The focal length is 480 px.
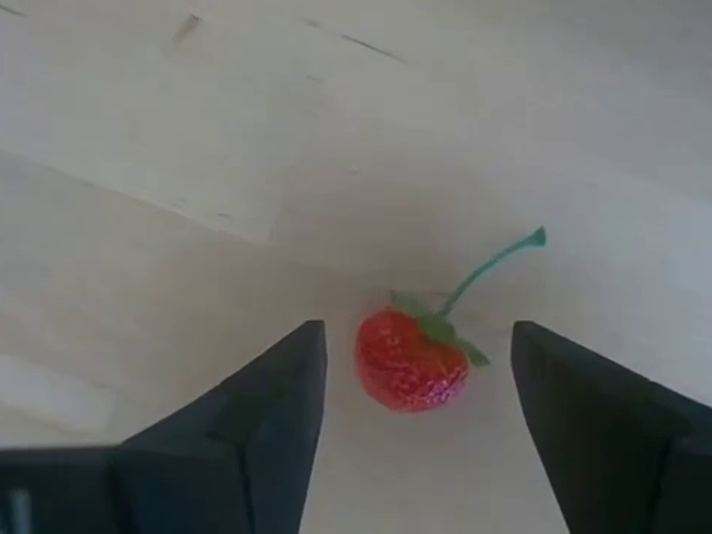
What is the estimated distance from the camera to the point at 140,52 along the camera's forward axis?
0.128 metres

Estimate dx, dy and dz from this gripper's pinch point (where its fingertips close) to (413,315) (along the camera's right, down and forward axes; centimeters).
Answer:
(-0.2, -0.6, 1.8)

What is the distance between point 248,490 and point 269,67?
0.338 feet

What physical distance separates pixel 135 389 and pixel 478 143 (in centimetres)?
11.3

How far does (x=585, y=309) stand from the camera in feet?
0.408

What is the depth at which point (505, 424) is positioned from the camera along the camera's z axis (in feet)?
0.417

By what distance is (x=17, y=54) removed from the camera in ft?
0.425

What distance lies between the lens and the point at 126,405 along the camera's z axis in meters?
0.133

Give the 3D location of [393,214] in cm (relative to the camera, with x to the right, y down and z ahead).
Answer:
(1.0, -1.4, 12.6)

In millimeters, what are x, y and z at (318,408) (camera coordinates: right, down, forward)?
(-7, 28, 94)

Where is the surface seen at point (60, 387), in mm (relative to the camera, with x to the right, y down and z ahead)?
(-80, 33, 134)

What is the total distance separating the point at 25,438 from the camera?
0.444 ft

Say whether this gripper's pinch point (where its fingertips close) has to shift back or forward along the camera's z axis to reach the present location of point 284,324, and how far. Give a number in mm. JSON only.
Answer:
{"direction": "forward", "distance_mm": 21}

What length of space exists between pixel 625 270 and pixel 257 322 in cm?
9.9

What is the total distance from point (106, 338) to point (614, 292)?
0.137 metres

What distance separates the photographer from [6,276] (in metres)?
0.133

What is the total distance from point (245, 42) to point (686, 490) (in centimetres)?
13.0

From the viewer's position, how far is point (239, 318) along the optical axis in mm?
130

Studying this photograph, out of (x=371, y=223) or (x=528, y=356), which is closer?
(x=528, y=356)

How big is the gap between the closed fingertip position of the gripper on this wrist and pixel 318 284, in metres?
0.037

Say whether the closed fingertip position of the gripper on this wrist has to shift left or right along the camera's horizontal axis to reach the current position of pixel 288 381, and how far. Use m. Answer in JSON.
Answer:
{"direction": "left", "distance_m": 0.028}

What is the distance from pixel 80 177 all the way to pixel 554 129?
0.125 m

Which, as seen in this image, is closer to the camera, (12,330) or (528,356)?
(528,356)

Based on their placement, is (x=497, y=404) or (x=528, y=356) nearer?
(x=528, y=356)

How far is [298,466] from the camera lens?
83 mm
